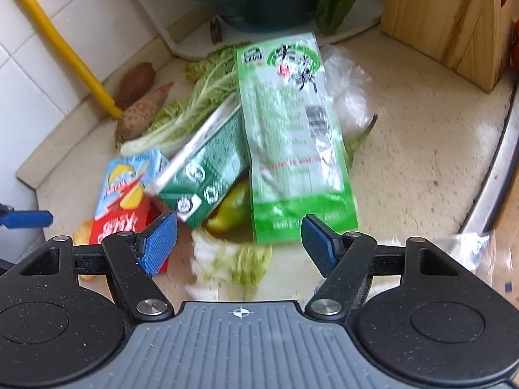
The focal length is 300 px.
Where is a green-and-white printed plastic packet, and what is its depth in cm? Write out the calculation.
Position in the image: (299, 176)
Edges: (248, 145), (340, 130)
Size in the image = √((340 - 248)² + (145 - 130)²) = 93 px
Real size ≈ 6.6 cm
Distance = focal length · real size / size in the image = 300 · 6.6 / 93 = 21.3 cm
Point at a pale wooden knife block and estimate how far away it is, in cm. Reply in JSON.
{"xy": [449, 22], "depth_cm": 21.1}
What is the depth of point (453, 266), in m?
0.06
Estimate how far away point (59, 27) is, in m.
0.31
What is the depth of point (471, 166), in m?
0.19
